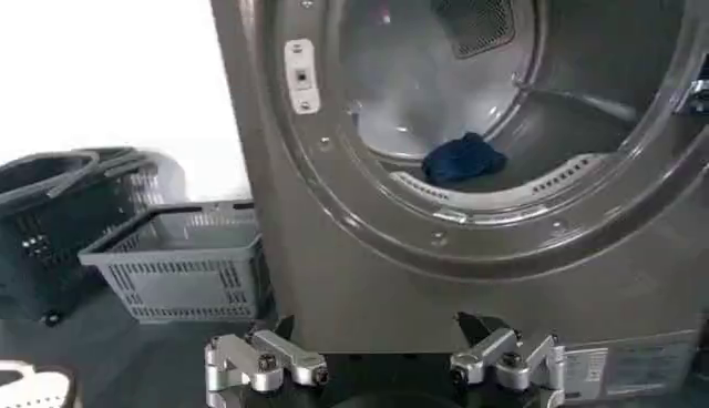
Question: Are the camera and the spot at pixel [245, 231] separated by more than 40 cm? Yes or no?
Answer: yes

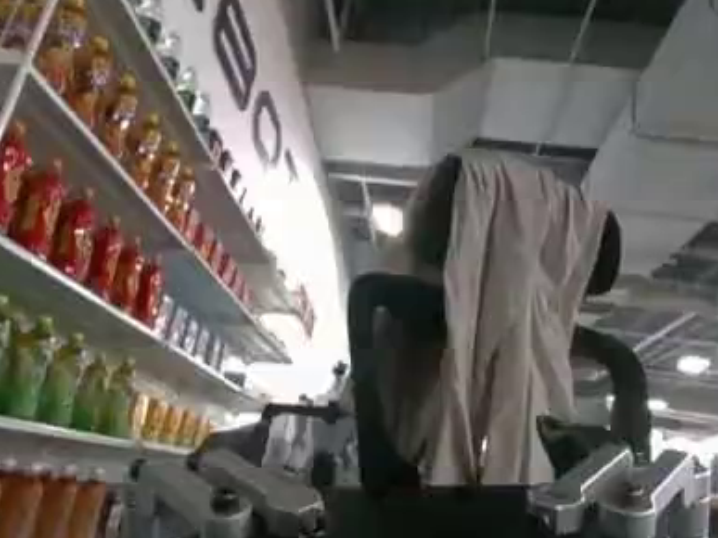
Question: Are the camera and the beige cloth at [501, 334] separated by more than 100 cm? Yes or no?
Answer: no

